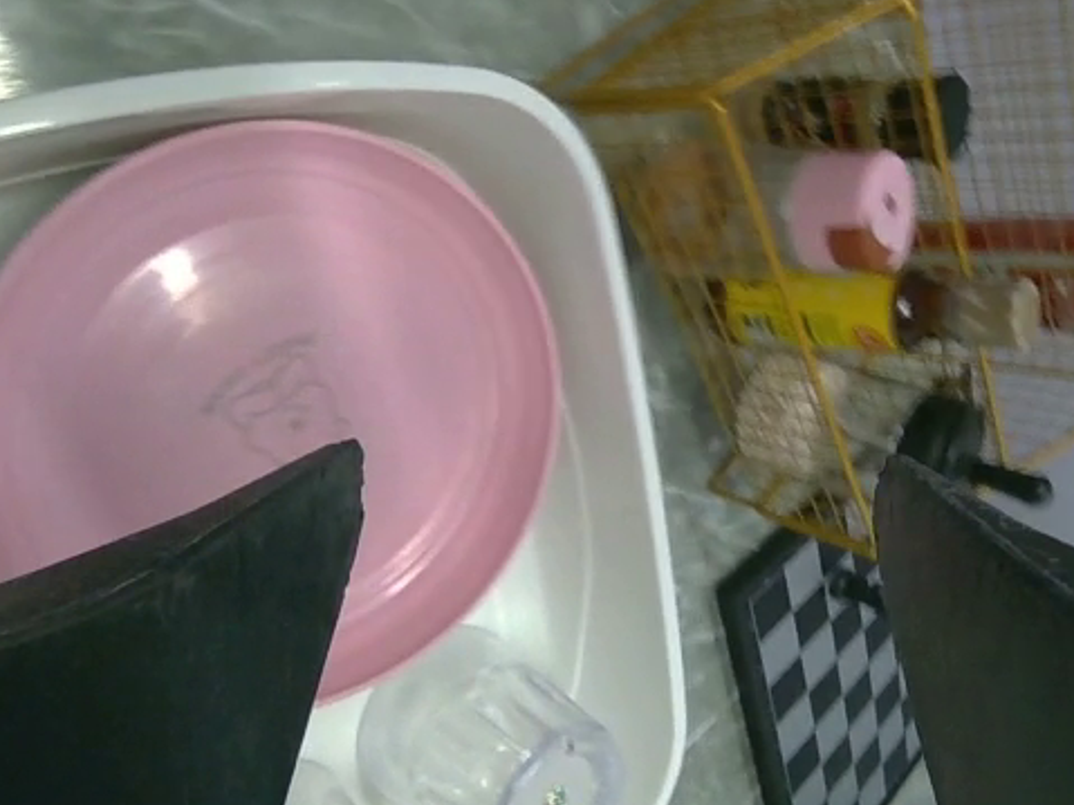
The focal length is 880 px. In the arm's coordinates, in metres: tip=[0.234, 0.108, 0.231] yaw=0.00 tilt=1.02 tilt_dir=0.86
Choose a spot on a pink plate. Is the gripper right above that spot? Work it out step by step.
Pink plate: at (263, 292)
Spot straight below the gripper: (191, 337)
Error right in the picture ≈ 0.024 m
Error up in the picture ≈ 0.013 m
Picture right, in the arm's axes = (cos(yaw), sin(yaw)) = (cos(0.00), sin(0.00)) = (1.000, 0.000)
Picture up, in the arm's axes = (-sin(yaw), cos(yaw)) = (0.000, 1.000)
Move = error right × picture right + error up × picture up = 0.024 × (1.000, 0.000) + 0.013 × (0.000, 1.000) = (0.024, 0.013) m
New position = tip + move = (0.234, 0.108) + (0.024, 0.013) = (0.258, 0.121) m
Distance to move = √(0.024² + 0.013²) = 0.027 m
Lined up (within 0.02 m)? 0.027 ≥ 0.02, so no
